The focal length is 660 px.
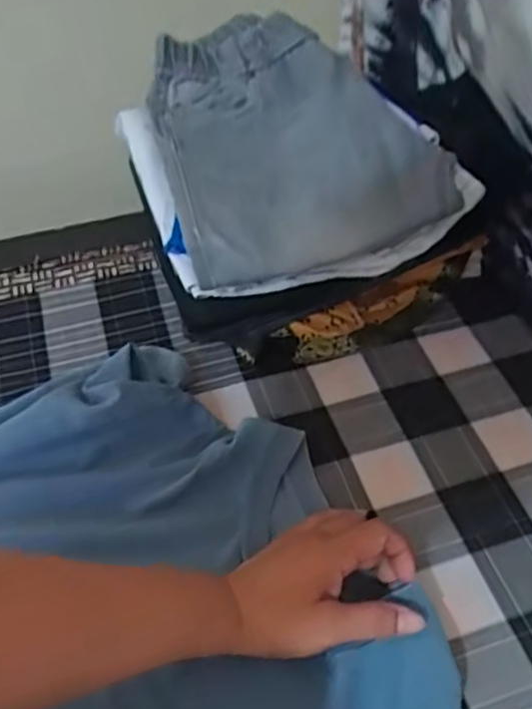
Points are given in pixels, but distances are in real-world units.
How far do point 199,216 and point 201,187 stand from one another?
0.102ft

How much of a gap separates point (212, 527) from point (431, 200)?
0.29m

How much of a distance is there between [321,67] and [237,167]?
0.14 metres

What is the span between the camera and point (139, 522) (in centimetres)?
47.3

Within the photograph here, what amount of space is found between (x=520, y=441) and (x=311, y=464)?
0.17 meters

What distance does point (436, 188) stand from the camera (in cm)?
49.7

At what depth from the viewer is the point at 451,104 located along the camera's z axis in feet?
2.00

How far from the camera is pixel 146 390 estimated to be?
50.1 cm

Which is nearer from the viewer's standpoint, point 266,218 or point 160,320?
point 266,218

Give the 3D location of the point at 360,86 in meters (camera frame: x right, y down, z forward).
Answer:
(0.082, -0.232, 0.575)

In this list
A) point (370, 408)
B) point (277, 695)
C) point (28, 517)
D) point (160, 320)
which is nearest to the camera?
point (277, 695)

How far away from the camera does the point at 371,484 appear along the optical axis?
50.0 centimetres

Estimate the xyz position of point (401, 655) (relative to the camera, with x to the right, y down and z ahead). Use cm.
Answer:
(8.2, 18.2, 39.1)

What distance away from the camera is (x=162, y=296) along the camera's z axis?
0.64 meters

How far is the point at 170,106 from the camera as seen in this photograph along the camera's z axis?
593 millimetres

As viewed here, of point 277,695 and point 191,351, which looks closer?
point 277,695

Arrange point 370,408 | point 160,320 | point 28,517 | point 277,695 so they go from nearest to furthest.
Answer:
1. point 277,695
2. point 28,517
3. point 370,408
4. point 160,320

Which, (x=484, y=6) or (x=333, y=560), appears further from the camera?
(x=484, y=6)

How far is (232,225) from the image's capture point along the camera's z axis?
1.639 ft

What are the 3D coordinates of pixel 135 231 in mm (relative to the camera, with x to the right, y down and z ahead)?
(-138, -129, 702)

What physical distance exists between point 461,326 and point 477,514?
7.65 inches

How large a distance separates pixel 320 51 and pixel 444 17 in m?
0.16

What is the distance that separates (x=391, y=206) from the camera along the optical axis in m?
0.50
